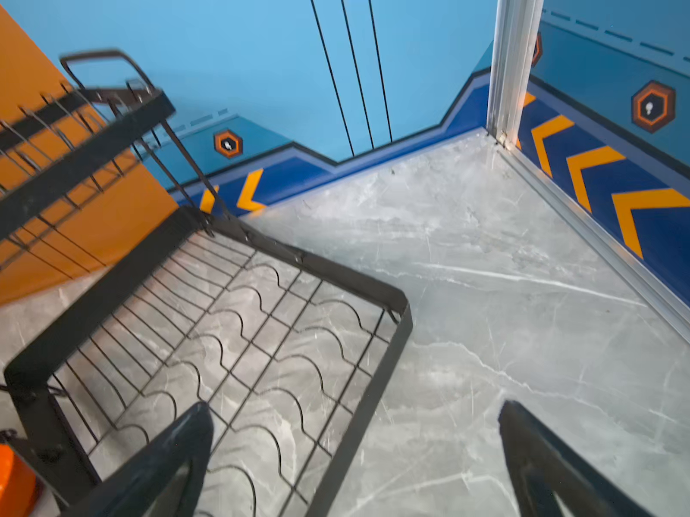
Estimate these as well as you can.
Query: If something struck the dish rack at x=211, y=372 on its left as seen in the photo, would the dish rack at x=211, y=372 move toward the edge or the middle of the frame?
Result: The middle.
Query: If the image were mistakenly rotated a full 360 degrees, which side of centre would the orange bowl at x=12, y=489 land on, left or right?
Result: Left.
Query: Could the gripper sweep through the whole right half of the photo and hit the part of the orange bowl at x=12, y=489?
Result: No.
